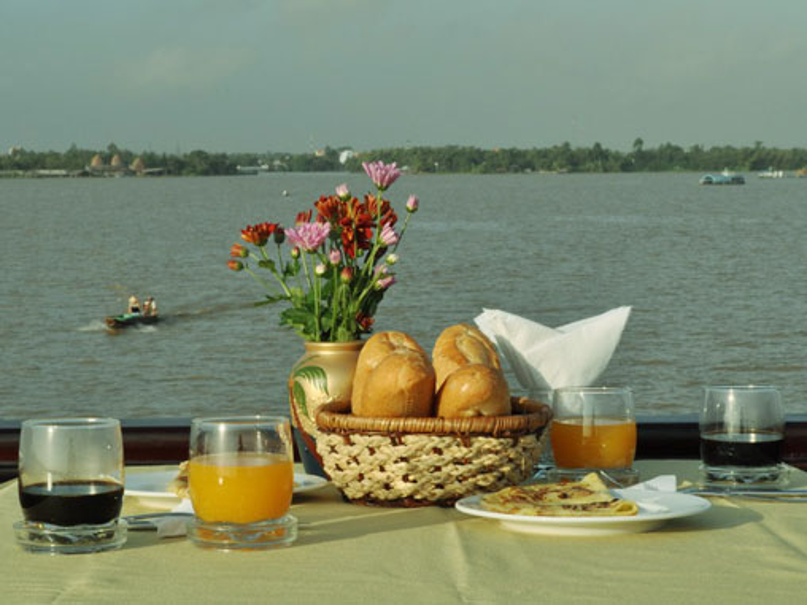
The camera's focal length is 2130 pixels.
* **the folded white napkin at <555, 346> to the flower bouquet at <329, 259> straight line:** 0.24 m
* **the folded white napkin at <555, 346> vs the pancake on plate at <559, 499> closest:** The pancake on plate
* **the glass of dark drink at <70, 485> → the wicker bread basket at <428, 454> length:** 0.32 m
* **the glass of dark drink at <70, 485> depth value:** 1.66 m
